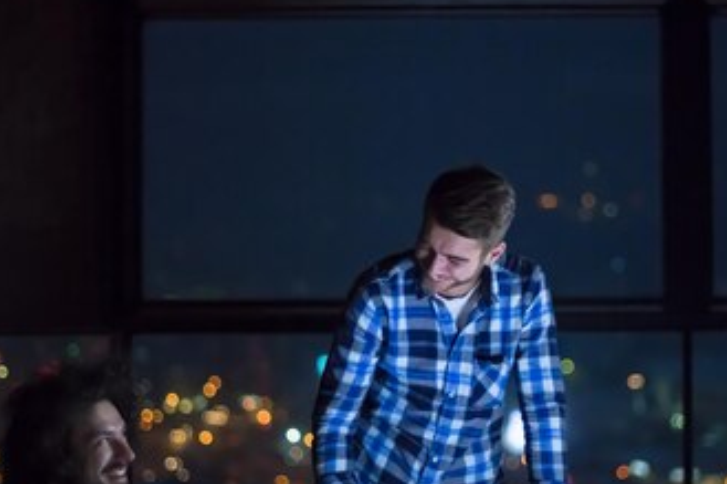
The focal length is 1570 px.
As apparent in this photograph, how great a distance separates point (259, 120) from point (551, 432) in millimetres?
1927

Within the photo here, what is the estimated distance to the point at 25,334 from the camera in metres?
4.07

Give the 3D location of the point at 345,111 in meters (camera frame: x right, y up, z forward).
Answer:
(-0.05, 0.38, 4.65)

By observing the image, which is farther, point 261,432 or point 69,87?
point 261,432

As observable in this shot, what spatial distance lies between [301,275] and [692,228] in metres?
1.03

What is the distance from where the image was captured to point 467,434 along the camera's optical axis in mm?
3037

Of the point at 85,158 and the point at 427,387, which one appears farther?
the point at 85,158

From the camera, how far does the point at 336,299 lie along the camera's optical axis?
4.13 meters

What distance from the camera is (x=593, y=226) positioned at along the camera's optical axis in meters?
4.11

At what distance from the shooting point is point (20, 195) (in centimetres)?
409

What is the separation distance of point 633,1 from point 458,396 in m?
1.49

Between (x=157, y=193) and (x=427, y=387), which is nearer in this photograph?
(x=427, y=387)

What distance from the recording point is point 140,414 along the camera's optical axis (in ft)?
9.07

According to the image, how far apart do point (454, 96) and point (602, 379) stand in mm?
1154

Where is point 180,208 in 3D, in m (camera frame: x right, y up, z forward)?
(-0.48, 0.09, 4.18)

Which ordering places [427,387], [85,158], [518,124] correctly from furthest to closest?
[518,124]
[85,158]
[427,387]

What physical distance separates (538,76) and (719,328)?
4.95ft

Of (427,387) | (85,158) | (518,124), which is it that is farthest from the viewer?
(518,124)

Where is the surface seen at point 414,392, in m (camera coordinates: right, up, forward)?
(0.10, -0.29, 3.01)

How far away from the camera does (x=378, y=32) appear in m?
4.22

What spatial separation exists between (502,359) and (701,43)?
1.43 meters

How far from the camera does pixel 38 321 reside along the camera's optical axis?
13.4ft

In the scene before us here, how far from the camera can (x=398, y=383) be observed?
3017 millimetres
